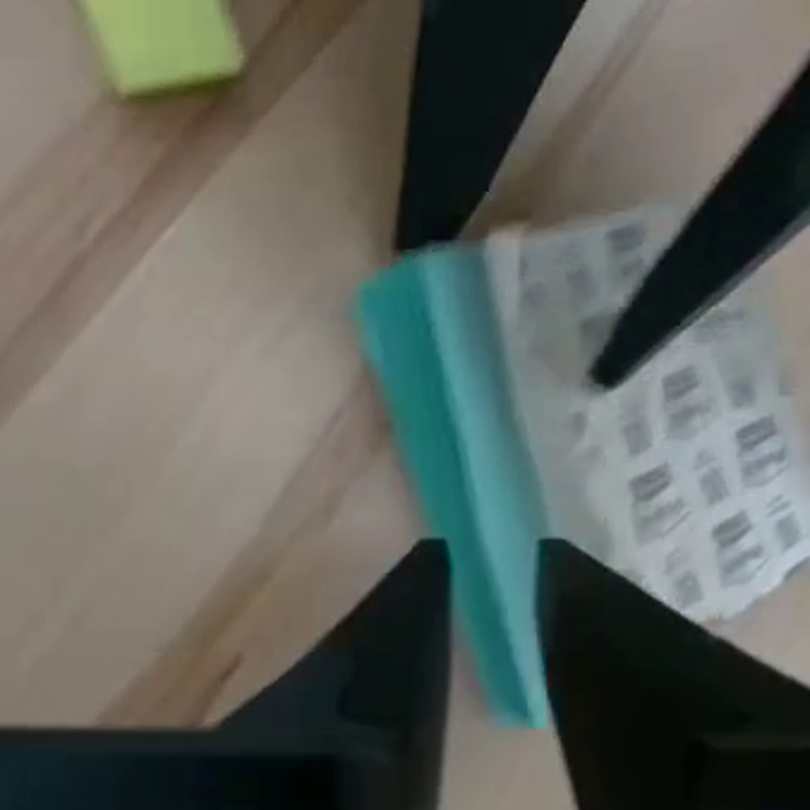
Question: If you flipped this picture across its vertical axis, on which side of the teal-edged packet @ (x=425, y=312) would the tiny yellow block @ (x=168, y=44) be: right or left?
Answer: right

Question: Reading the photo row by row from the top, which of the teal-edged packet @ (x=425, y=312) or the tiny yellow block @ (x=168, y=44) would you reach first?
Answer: the tiny yellow block

